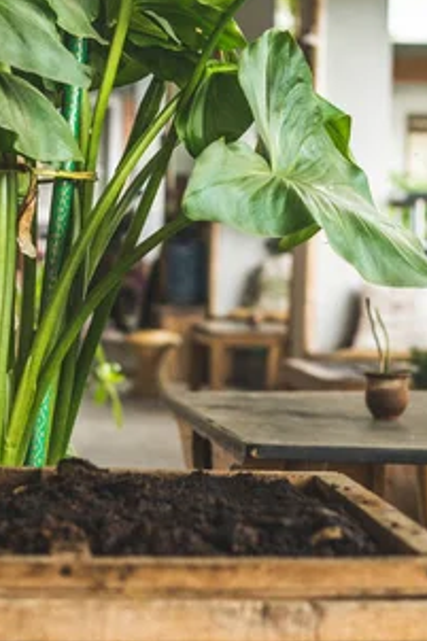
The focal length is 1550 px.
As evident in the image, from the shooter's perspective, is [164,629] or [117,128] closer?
[164,629]

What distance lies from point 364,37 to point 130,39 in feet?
21.2

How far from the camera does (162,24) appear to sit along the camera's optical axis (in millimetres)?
2070

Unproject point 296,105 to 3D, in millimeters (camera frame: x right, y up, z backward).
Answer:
(106, 276, -1969)

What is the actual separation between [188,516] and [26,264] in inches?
28.2

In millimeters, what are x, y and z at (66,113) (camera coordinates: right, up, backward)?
(-202, 286, -2117)

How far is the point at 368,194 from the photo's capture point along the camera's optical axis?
198cm

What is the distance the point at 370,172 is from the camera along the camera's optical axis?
8481 millimetres

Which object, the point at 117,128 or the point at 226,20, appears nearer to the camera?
the point at 226,20

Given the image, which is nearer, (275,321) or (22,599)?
(22,599)

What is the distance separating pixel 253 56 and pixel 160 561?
0.78 metres

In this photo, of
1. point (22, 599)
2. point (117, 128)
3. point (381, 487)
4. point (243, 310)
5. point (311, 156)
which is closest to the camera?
point (22, 599)

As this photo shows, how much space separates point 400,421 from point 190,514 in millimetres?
2076

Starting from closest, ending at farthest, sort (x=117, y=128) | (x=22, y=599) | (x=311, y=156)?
1. (x=22, y=599)
2. (x=311, y=156)
3. (x=117, y=128)

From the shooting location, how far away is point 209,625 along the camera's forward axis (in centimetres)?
127

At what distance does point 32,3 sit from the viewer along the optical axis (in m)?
1.76

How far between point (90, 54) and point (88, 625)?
44.6 inches

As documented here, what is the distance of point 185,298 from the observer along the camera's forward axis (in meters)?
11.0

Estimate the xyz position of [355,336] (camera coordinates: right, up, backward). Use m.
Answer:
(0.77, -0.08, -8.49)

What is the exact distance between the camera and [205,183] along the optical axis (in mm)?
1694

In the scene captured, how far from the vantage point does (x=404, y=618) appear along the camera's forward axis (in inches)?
51.2

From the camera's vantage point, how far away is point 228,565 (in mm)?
1309

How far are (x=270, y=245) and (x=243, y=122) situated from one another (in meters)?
8.23
